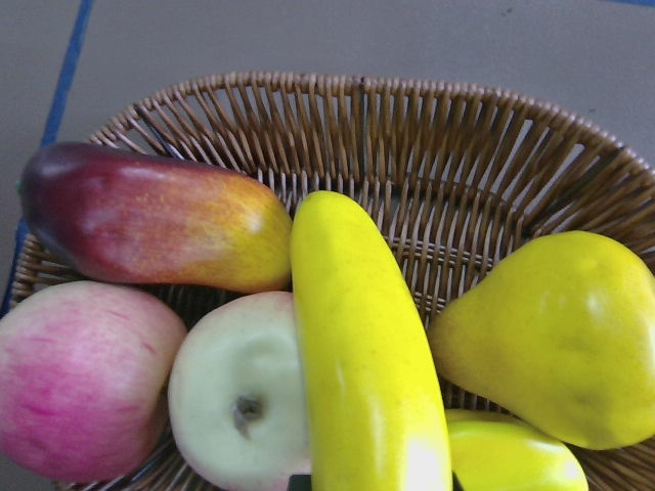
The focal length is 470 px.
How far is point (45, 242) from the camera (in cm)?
18.2
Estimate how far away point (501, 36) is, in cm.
28.9
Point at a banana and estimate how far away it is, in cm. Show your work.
Location: (359, 349)
Endpoints: (300, 349), (426, 337)
Size in the image = sqrt((426 - 300)^2 + (349 - 337)^2) = 127 px
Actual size ≈ 3.6 cm
Depth = focal length * actual size / size in the image = 470 * 3.6 / 127 = 13.3 cm
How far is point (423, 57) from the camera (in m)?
0.298
